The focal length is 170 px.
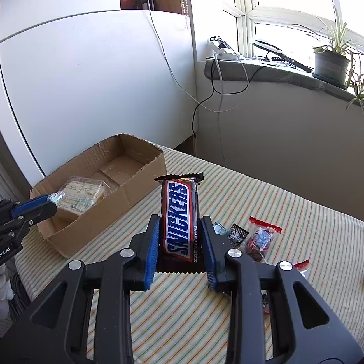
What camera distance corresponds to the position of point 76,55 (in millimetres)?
243

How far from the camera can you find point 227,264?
0.074 m

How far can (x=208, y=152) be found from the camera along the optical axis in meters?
0.748

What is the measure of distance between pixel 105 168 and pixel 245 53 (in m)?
1.232

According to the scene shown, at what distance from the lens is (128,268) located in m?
0.070

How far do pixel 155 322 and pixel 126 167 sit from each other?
1.025 feet

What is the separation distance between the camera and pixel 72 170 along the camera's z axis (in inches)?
12.91

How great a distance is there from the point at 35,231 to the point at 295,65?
1.165 m

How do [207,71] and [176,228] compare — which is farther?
[207,71]

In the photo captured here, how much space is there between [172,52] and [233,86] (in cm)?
23.9

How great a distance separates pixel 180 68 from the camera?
51.7cm

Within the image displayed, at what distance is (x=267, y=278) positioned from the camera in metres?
0.064

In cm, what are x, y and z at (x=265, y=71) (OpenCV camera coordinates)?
(27.5, -35.7, 42.7)

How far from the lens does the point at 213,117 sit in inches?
24.99

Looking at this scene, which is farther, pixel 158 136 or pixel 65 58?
pixel 158 136

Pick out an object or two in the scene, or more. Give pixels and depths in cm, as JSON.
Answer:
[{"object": "Snickers", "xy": [179, 220], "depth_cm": 10.9}, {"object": "striped bench", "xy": [300, 217], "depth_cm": 24.3}]

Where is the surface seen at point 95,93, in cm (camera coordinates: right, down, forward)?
(-20.3, -20.6, 32.9)

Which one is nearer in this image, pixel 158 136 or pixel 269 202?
pixel 269 202
